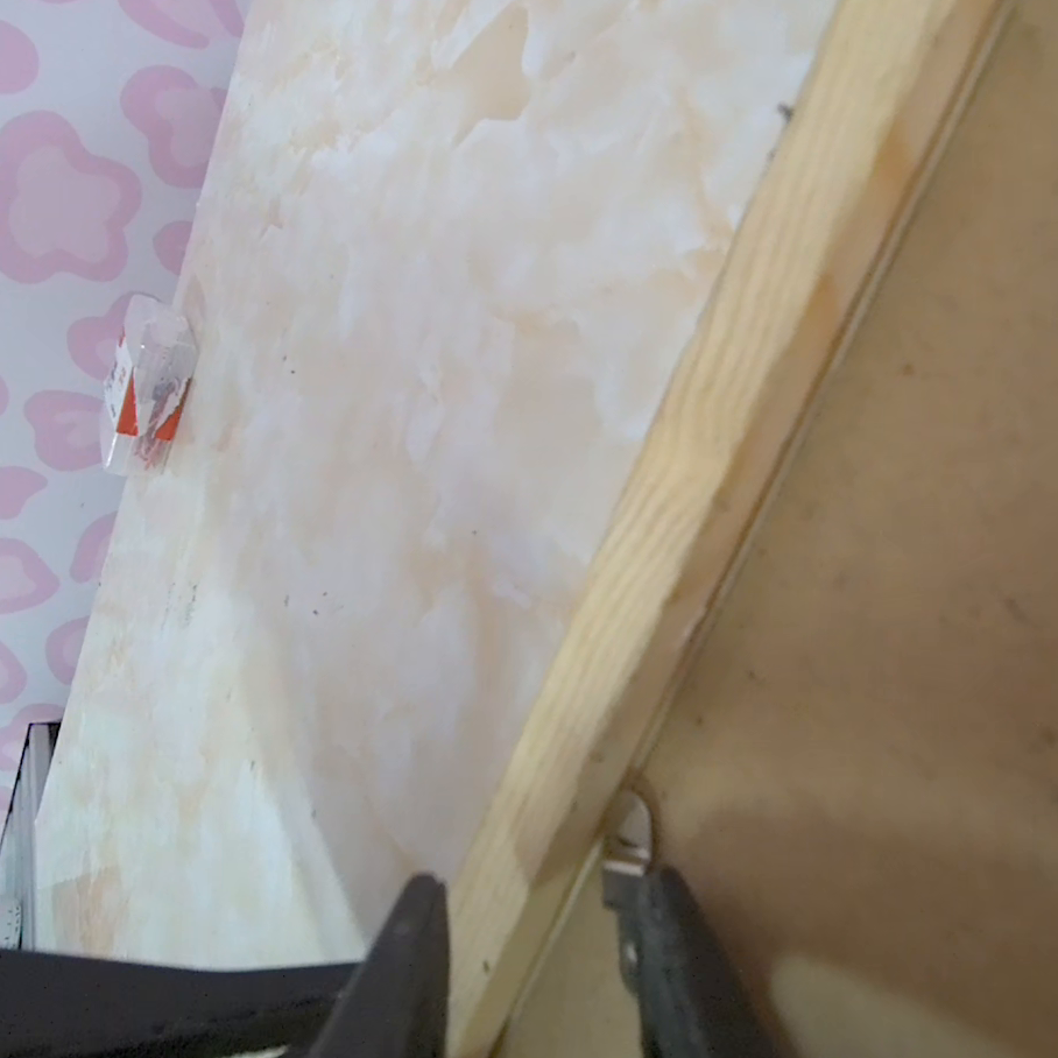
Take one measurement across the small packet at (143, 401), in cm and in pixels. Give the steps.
Real size: about 7.8 cm
Edge pixels: (124, 474), (168, 307)
Apparent size = sqrt((168 - 124)^2 + (474 - 307)^2) = 173 px
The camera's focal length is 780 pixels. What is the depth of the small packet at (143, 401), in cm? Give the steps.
Distance from the camera = focal length * real size / apparent size = 780 * 7.8 / 173 = 35.2 cm
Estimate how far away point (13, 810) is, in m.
0.57
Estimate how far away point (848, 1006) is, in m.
0.08
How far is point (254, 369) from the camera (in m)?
0.29
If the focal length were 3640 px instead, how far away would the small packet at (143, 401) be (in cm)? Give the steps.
Distance from the camera = focal length * real size / apparent size = 3640 * 7.8 / 173 = 164.1 cm
